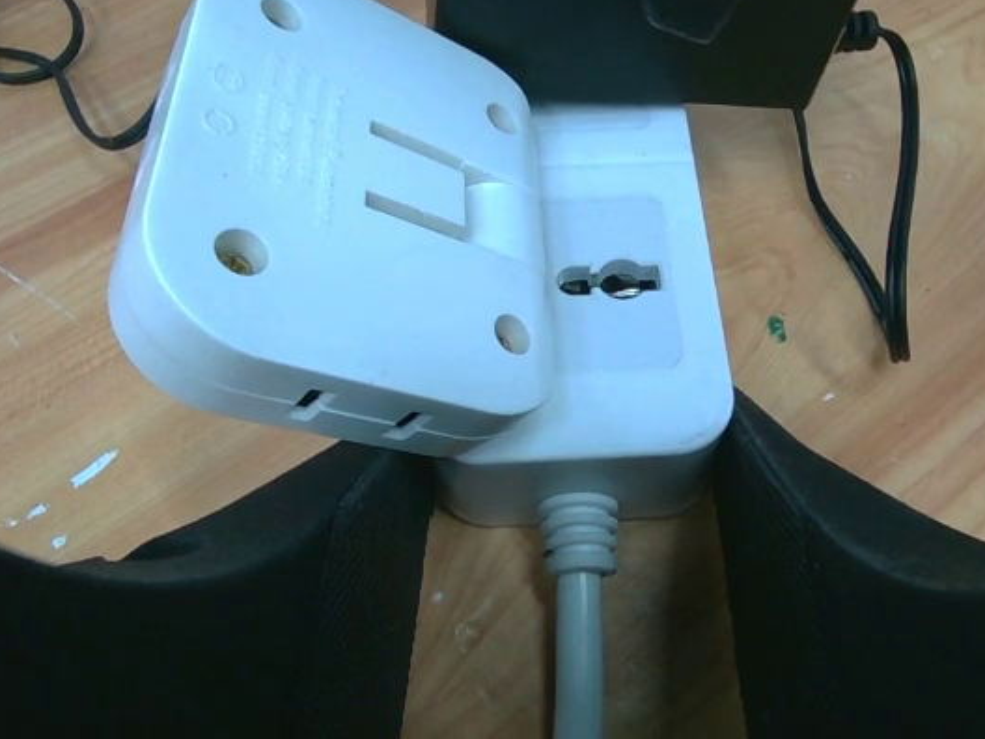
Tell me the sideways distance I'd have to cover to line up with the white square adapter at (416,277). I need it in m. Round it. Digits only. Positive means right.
-0.02

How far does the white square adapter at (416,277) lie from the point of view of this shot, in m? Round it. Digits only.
0.10

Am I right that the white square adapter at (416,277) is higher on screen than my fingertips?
yes

